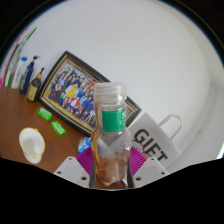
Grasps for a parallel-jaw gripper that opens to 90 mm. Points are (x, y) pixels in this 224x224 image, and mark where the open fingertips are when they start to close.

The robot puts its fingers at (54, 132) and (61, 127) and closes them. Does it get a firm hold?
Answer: Yes

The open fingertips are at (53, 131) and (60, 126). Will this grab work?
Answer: Yes

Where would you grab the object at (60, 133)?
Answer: [[50, 130], [62, 126]]

